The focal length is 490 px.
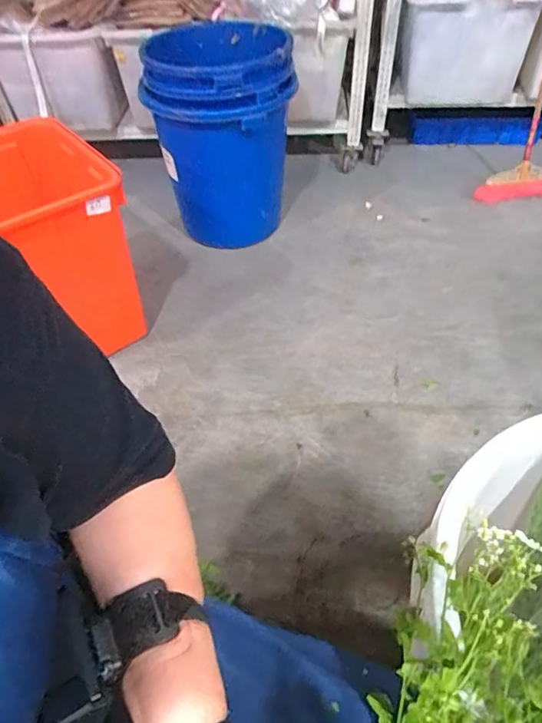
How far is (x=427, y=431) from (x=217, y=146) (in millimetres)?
1069

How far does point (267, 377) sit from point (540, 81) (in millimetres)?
1804

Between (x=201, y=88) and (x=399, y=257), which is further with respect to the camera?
(x=399, y=257)

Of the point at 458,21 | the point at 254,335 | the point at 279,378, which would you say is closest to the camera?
the point at 279,378

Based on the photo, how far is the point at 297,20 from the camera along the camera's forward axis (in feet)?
5.800

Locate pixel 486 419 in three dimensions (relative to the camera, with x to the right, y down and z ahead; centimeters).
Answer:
(57.3, 15.4, 130.7)

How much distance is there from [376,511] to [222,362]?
0.645 meters

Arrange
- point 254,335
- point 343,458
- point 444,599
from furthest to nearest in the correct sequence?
point 254,335 → point 343,458 → point 444,599

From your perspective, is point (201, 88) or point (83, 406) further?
point (201, 88)

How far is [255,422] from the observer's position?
1365 mm

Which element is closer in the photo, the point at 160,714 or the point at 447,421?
the point at 160,714

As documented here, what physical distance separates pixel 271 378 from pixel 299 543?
1.685 ft

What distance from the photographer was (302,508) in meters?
1.195

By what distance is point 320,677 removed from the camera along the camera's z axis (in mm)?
472

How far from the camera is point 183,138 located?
156.3 cm

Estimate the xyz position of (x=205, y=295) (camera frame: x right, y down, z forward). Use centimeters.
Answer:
(-23.5, -23.5, 175.6)

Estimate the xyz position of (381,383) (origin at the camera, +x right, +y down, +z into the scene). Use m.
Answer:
(0.331, 0.065, 1.463)

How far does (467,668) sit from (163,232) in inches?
72.74

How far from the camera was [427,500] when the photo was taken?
117.3cm

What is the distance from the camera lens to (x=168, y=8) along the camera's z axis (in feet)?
6.120

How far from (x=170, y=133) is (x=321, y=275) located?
2.299ft

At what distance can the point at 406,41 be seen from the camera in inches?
76.45

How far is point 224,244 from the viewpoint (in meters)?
1.903
